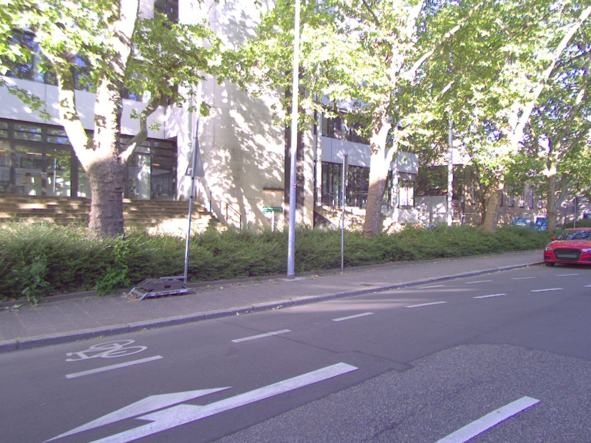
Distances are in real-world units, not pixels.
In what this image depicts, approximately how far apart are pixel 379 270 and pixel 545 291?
417 centimetres

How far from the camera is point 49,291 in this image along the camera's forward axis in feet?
23.7

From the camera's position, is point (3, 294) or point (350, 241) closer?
point (3, 294)

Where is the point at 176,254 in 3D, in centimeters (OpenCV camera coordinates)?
(-260, 70, 908)

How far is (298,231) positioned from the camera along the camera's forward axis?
42.2 ft

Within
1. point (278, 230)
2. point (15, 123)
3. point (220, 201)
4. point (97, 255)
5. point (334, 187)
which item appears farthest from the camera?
point (334, 187)

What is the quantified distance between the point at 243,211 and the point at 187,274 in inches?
414

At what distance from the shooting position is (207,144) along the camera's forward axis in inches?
747

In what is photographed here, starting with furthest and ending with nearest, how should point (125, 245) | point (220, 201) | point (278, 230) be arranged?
1. point (220, 201)
2. point (278, 230)
3. point (125, 245)

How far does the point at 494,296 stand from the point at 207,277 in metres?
6.05

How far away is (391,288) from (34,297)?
7384 mm

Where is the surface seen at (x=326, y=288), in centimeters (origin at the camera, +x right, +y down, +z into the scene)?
(68, 143, 932)

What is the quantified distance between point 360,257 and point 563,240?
8.42 meters

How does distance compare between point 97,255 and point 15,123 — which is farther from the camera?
point 15,123

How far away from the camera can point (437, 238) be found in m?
17.0

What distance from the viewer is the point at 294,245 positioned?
11842 millimetres

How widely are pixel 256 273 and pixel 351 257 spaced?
3349mm

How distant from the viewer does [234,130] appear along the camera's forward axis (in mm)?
19114

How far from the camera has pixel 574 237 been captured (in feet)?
52.5

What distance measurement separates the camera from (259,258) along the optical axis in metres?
10.2

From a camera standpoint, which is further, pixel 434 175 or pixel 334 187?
pixel 434 175

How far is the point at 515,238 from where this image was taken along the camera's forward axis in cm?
1997

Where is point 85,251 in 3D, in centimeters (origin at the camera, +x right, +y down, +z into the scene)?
(-383, 53, 756)
